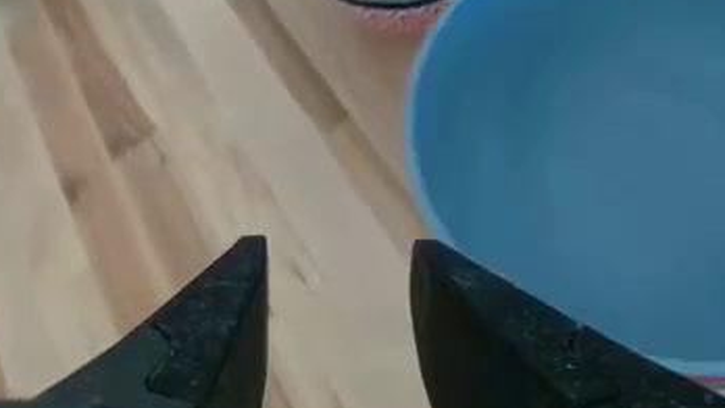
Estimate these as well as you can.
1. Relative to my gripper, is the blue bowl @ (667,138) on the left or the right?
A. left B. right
B. right
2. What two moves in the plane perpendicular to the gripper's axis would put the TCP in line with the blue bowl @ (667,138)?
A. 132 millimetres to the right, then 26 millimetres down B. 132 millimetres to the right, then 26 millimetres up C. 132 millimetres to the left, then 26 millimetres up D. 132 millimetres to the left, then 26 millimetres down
A. 132 millimetres to the right, then 26 millimetres down
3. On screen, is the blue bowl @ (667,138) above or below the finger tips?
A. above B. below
A. above
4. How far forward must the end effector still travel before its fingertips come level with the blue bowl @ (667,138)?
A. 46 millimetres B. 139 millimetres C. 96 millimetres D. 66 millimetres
B. 139 millimetres
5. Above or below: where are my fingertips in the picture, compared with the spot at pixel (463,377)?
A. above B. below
A. above
